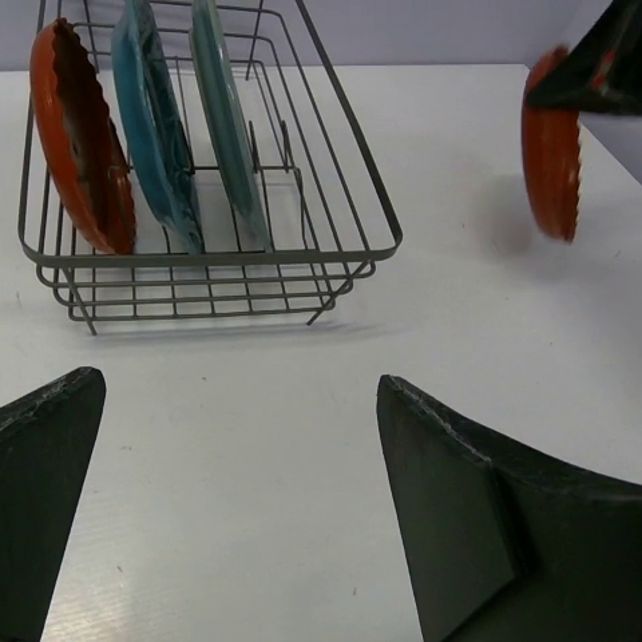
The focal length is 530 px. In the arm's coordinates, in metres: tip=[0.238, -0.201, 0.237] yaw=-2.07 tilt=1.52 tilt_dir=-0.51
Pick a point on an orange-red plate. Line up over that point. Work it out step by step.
Orange-red plate: at (80, 146)
Spot straight below the gripper: (178, 560)
Gap right in the picture: about -0.094 m
Gap up in the picture: about 0.218 m
Picture right, in the arm's axes = (cos(yaw), sin(yaw)) = (cos(-2.07), sin(-2.07)) = (-0.479, -0.878)
Picture up, in the arm's axes = (-sin(yaw), cos(yaw)) = (0.878, -0.479)
Move = gap right * picture right + gap up * picture up = -0.094 * (-0.479, -0.878) + 0.218 * (0.878, -0.479) = (0.236, -0.022) m
New position = tip + move = (0.238, -0.201) + (0.236, -0.022) = (0.474, -0.223) m
Length of the move = sqrt(0.236^2 + (-0.022)^2) = 0.237 m
Lined up before the move (within 0.02 m)? 0.237 >= 0.02, so no
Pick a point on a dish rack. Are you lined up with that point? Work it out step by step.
Dish rack: at (333, 224)
Spot straight below the gripper: (178, 560)
Gap right in the picture: about 0.115 m
Gap up in the picture: about 0.295 m
Picture right, in the arm's axes = (cos(yaw), sin(yaw)) = (cos(-2.07), sin(-2.07)) = (-0.479, -0.878)
Picture up, in the arm's axes = (-sin(yaw), cos(yaw)) = (0.878, -0.479)
Move = gap right * picture right + gap up * picture up = 0.115 * (-0.479, -0.878) + 0.295 * (0.878, -0.479) = (0.204, -0.242) m
New position = tip + move = (0.238, -0.201) + (0.204, -0.242) = (0.442, -0.443) m
Length of the move = sqrt(0.204^2 + (-0.242)^2) = 0.317 m
Lined up (within 0.02 m)? 0.317 >= 0.02, so no
